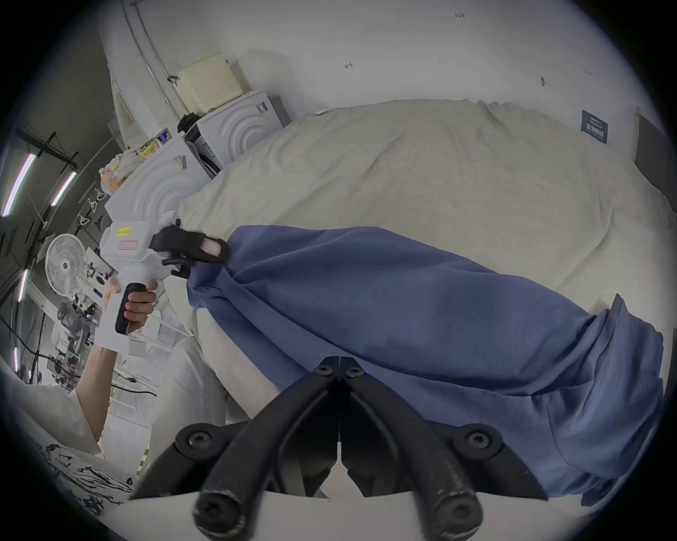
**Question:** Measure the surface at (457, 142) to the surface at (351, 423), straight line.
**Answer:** 446 mm

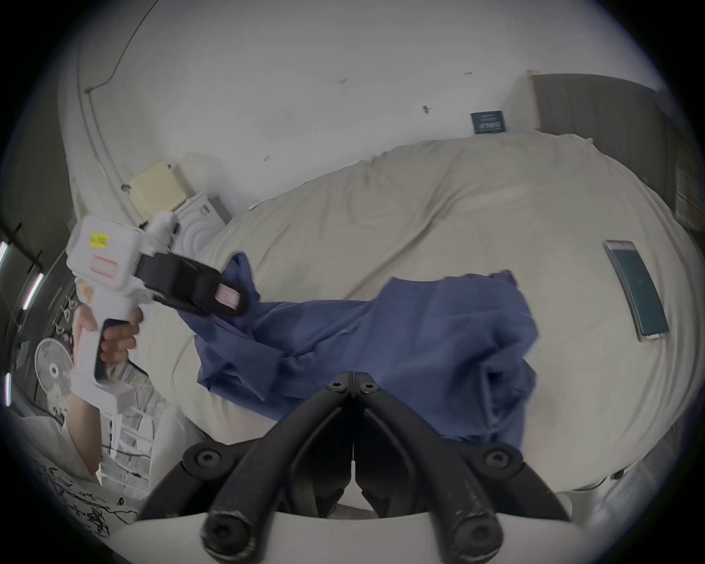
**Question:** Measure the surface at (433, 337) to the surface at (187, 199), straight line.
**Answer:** 1982 mm

